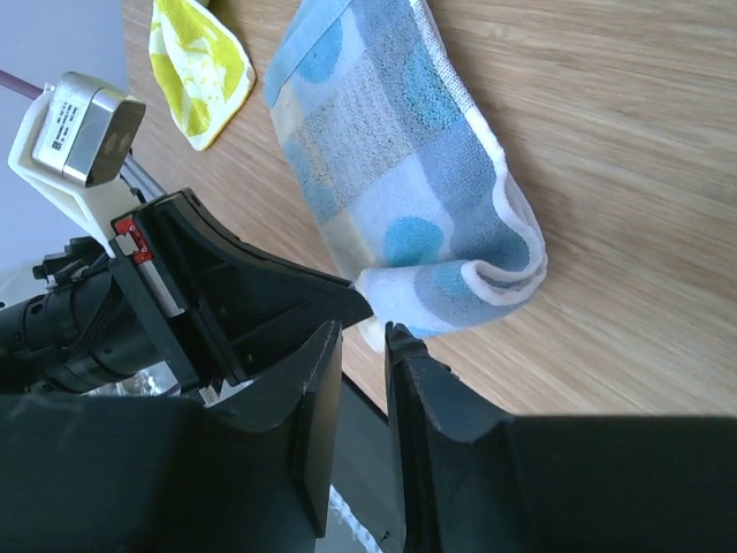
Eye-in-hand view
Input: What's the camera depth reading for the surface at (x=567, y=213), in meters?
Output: 0.186 m.
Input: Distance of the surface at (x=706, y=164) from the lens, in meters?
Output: 0.147 m.
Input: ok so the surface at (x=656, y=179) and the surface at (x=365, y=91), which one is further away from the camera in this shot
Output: The surface at (x=365, y=91).
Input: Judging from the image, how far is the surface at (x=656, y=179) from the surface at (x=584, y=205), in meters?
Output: 0.027 m.
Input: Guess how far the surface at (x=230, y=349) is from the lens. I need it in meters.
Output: 0.226 m.
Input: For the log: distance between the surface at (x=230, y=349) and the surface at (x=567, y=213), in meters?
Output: 0.169 m.
